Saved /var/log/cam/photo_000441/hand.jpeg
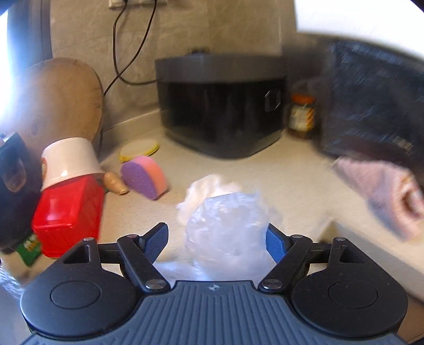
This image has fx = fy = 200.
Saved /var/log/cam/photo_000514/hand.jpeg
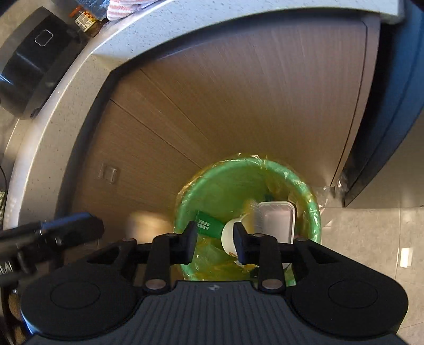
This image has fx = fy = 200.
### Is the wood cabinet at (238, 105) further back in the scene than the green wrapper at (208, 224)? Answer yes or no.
No.

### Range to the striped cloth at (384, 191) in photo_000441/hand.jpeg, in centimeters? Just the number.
23.2

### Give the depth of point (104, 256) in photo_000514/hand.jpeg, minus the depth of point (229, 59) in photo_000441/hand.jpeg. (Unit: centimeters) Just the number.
-22.7

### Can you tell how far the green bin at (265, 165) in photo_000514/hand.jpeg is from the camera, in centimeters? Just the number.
40.7

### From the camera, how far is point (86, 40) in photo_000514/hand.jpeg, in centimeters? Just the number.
36.6

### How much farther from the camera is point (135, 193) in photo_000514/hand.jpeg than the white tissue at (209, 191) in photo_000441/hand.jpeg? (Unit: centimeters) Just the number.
7.4

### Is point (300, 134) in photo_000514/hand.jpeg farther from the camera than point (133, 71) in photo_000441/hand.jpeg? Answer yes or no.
No.

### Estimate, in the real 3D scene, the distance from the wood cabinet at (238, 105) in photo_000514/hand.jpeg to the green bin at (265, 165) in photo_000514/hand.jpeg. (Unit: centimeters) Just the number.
13.9

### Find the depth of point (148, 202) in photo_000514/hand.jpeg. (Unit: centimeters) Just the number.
39.0

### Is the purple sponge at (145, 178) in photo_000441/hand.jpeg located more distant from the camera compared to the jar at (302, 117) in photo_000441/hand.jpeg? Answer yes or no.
No.

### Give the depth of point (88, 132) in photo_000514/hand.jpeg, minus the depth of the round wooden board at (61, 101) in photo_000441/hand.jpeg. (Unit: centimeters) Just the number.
-8.7

